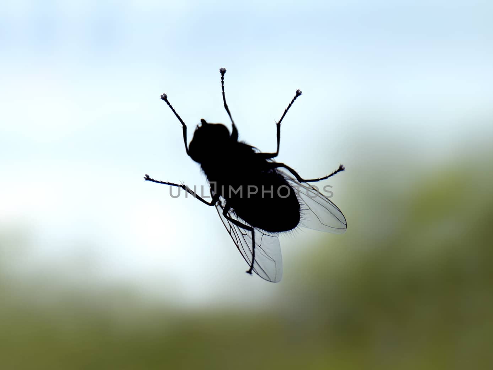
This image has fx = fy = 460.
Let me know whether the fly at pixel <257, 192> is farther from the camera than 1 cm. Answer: Yes
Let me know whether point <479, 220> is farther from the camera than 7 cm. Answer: No
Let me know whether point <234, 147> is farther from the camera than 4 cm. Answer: No
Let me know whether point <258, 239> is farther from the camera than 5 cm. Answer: No
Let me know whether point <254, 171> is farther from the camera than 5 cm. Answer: No
